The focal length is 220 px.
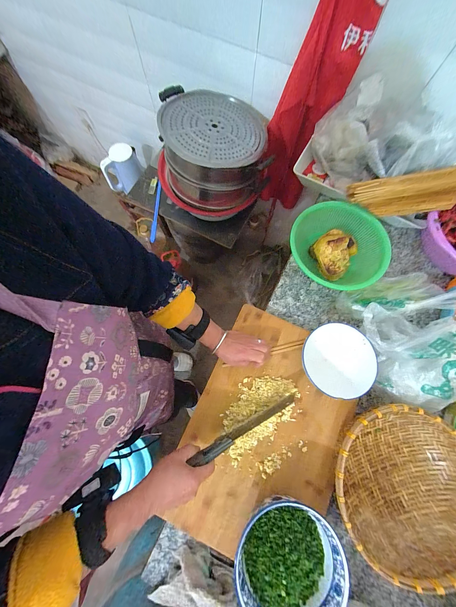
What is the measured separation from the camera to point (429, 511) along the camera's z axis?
1.383 ft

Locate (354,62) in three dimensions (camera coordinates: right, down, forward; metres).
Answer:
(0.338, -0.646, 0.578)

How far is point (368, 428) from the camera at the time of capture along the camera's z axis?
46.6cm

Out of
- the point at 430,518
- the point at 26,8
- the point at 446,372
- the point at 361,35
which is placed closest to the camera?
the point at 446,372

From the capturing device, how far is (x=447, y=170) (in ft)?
1.617

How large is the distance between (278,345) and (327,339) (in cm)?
10.9

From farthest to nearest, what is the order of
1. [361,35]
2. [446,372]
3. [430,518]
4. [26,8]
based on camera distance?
[26,8] > [361,35] > [430,518] > [446,372]

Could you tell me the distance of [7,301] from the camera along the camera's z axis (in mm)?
164

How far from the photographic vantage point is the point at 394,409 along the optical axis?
0.408m

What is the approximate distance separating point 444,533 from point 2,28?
2047 mm

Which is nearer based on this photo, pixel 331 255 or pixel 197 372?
pixel 331 255

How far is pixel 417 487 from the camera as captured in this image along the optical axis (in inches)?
17.43

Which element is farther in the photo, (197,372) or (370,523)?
(197,372)

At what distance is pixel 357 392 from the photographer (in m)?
0.413

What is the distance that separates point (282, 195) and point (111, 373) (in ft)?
3.418

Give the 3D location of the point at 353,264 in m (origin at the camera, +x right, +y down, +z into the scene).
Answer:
(0.334, -0.104, 0.572)

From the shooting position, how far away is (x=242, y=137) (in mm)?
644

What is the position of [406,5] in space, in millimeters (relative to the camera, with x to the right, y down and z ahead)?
(384, -641, 464)

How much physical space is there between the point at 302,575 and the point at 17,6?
1793mm

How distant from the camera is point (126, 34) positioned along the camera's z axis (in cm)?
68.6

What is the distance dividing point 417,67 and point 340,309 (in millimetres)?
604

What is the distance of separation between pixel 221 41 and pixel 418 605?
1.361m

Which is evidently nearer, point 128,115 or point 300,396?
point 300,396
